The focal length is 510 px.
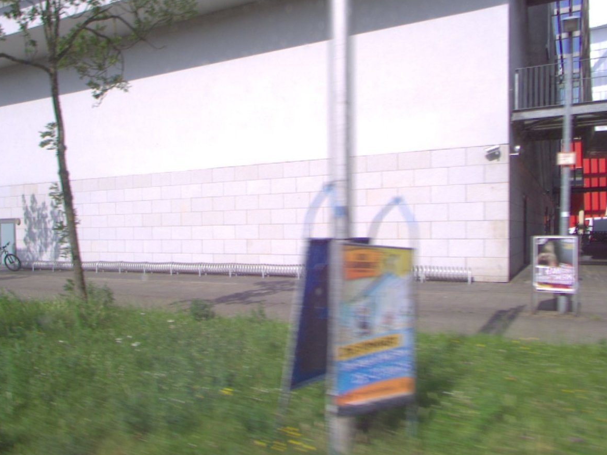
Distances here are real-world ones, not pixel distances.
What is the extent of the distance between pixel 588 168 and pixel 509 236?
50746 millimetres

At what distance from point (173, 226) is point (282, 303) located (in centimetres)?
907

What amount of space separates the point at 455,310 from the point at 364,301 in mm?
6562

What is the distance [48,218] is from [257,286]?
41.7ft

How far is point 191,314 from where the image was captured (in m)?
7.67

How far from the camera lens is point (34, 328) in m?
5.60

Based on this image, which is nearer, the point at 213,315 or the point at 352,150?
the point at 352,150

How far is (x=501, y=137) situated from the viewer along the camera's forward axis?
1295 cm

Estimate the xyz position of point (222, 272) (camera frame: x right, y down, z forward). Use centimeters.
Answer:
(-272, 146, 1705)

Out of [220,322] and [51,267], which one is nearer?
[220,322]

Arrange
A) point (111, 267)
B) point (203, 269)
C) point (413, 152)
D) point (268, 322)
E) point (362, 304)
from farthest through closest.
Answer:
1. point (111, 267)
2. point (203, 269)
3. point (413, 152)
4. point (268, 322)
5. point (362, 304)

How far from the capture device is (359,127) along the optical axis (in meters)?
3.07

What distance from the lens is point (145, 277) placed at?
15659mm

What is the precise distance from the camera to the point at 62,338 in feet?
19.8

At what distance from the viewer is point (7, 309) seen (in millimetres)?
7692

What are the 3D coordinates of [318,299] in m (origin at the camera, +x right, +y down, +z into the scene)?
(0.09, 0.42, 3.10)

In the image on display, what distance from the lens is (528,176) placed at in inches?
710

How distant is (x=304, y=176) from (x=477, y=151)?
5.06 m

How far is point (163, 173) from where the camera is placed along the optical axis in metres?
18.3

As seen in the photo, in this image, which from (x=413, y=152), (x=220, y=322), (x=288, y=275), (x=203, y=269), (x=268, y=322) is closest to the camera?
(x=268, y=322)

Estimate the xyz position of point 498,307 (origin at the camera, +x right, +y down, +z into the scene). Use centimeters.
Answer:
(348, 138, 909)

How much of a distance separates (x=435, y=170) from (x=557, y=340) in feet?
27.4

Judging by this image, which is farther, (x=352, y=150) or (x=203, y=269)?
(x=203, y=269)
